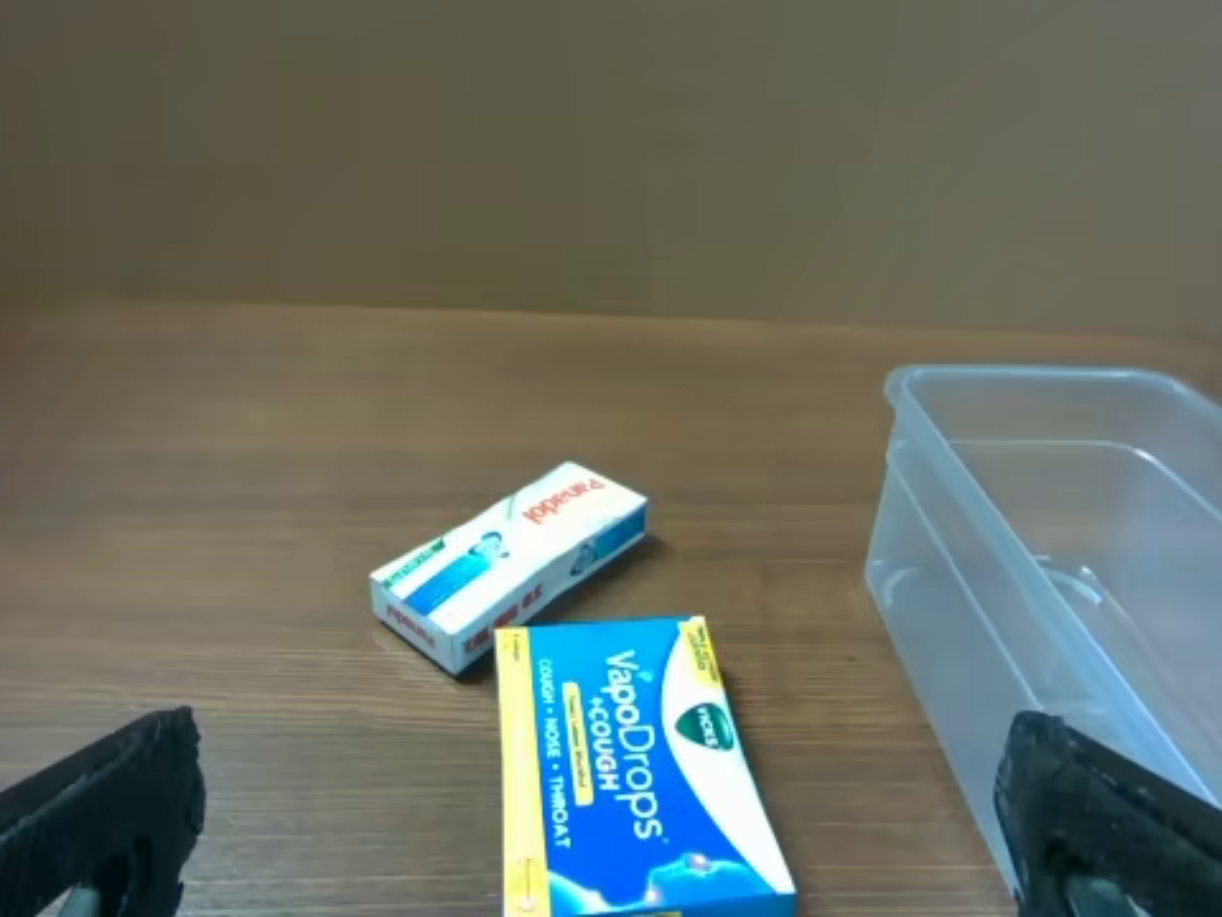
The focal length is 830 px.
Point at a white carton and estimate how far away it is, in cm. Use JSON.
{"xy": [482, 576], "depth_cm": 32.8}
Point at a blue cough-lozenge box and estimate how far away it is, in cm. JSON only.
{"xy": [635, 818], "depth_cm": 24.1}
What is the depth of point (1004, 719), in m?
0.260
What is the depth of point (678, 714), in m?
0.272
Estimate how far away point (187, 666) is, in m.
0.320
